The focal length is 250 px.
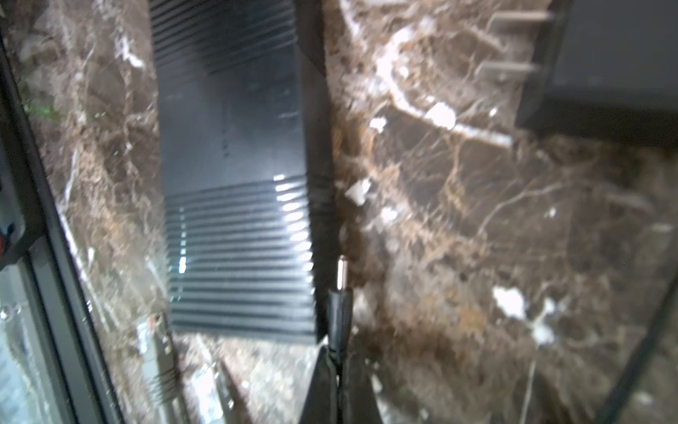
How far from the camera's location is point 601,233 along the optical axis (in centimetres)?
7.5

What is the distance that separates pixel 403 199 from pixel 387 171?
12mm

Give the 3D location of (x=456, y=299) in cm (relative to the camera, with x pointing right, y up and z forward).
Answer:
(4.2, -2.9, 8.9)

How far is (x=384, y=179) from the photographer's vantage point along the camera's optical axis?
9.7 centimetres

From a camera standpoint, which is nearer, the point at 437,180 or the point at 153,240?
the point at 437,180

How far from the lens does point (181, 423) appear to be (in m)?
0.13

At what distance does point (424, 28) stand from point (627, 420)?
0.13m

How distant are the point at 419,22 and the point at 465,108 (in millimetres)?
35

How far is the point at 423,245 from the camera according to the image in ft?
0.30

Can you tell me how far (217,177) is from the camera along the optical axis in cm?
9.4

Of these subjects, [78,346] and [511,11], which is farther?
[78,346]

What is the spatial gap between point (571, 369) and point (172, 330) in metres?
0.17

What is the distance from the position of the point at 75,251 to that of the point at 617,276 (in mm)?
275

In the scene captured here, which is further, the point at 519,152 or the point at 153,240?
the point at 153,240

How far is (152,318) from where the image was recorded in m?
0.14

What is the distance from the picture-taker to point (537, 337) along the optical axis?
81mm

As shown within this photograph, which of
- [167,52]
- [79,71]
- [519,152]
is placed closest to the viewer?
[519,152]

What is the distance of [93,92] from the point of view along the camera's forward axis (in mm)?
159

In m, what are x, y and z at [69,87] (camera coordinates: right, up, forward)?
(-0.179, 0.077, 0.168)

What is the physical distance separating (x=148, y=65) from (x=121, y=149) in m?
0.05

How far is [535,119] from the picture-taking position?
0.07 metres

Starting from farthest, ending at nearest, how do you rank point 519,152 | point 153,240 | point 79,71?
point 79,71 → point 153,240 → point 519,152

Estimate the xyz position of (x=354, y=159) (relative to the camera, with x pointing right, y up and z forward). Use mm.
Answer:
(7, 20, 101)
